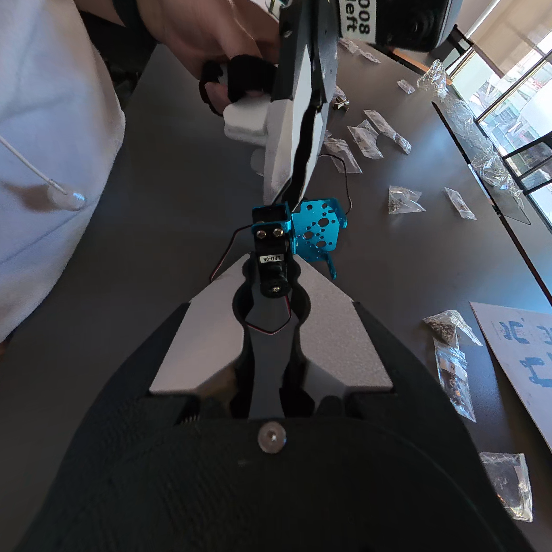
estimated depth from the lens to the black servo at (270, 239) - 0.141 m
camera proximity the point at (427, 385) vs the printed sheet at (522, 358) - the point at (427, 385)
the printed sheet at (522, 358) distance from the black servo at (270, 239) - 0.322 m
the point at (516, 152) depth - 2.046 m
